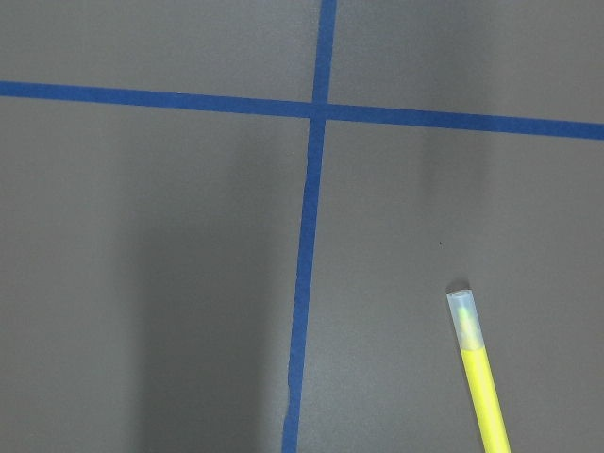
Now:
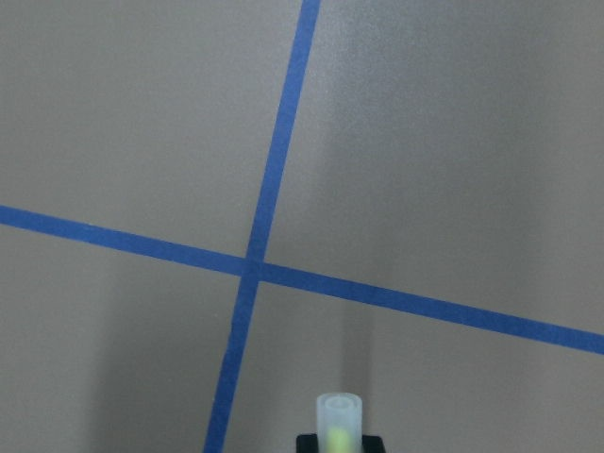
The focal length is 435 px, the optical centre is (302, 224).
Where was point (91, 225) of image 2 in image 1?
[179, 93]
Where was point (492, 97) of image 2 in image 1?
out of view
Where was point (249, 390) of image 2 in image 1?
[329, 209]
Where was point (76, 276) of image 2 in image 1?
[174, 137]
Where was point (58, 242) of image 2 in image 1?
[154, 111]
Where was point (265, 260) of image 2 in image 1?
[328, 101]
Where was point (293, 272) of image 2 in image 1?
[354, 108]
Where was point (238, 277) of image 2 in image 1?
[308, 119]
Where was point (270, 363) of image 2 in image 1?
[343, 186]
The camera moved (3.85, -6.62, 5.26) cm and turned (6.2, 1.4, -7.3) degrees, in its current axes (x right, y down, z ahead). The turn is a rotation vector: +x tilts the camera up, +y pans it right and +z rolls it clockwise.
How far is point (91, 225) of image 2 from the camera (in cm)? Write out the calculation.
In image 1: (179, 93)
Lens distortion: small
With the camera's turn undone = (179, 93) rotated by (-6.2, -1.4, 7.3) degrees = (185, 127)
Shift in y = 127 - 225 = -98 px
Pixels from centre = 127 - 224 = -97 px
Depth = (focal length * move down - pixels from centre * move ahead) / shift = (435 * (-6.62) - (-97) * 5.26) / (-98) = (-2879.7 - (-510.22)) / (-98) = -2369.48 / (-98) = 24.2 cm
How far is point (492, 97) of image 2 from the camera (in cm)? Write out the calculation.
In image 1: out of view, so can't triangulate
Depth by eye: about 24.1 cm
